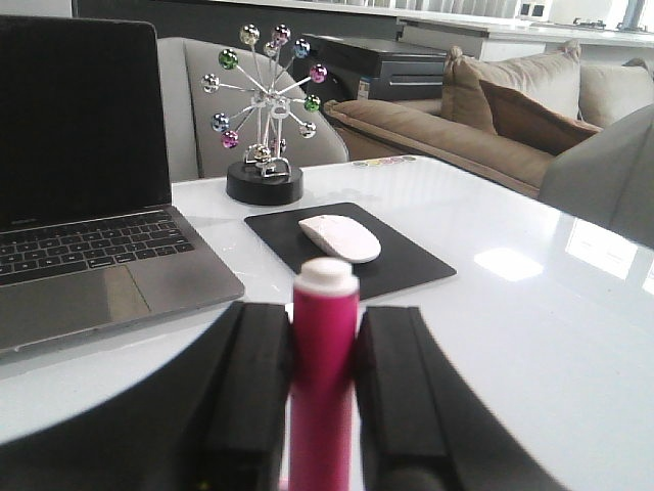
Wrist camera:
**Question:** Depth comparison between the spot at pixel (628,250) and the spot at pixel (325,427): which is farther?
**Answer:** the spot at pixel (628,250)

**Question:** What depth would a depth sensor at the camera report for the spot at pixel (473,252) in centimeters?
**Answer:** 59.1 centimetres

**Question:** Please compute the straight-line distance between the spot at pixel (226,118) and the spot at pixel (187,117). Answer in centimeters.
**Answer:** 28.7 centimetres

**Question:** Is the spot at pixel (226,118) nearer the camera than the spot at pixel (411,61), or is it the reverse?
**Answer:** the spot at pixel (226,118)

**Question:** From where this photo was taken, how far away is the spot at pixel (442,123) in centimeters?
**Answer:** 145.9 centimetres

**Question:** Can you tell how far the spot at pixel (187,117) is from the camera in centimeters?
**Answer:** 86.4 centimetres

